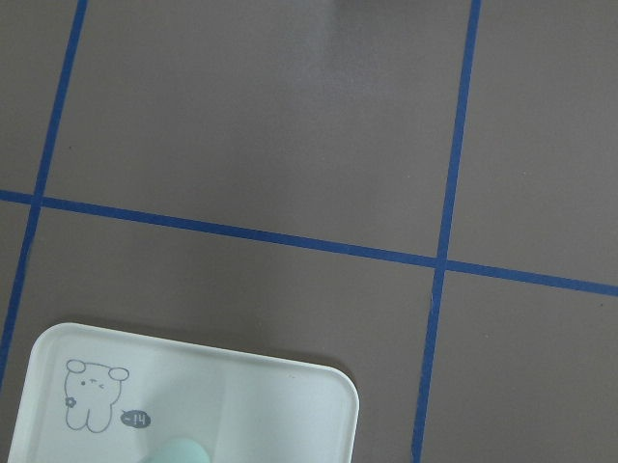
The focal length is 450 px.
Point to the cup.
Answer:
[179, 451]

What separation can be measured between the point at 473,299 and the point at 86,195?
399 mm

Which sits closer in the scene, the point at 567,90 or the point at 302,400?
the point at 302,400

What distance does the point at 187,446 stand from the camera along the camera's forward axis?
422 millimetres

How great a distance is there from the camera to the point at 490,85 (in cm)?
46.1

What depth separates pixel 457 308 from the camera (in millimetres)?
442

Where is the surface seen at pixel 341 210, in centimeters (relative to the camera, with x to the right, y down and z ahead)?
(3.2, -1.9, 44.7)

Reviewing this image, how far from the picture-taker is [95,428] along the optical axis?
422 mm

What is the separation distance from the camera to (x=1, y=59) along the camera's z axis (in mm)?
452

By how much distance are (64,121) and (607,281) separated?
57.1cm

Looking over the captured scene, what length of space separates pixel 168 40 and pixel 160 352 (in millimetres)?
315

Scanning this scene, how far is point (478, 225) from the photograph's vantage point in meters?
0.45

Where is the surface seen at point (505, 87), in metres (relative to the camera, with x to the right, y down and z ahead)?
(0.203, -0.148, 0.461)

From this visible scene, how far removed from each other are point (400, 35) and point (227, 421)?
42.4cm

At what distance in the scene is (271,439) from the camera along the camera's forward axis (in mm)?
425

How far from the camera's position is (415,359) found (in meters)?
0.44
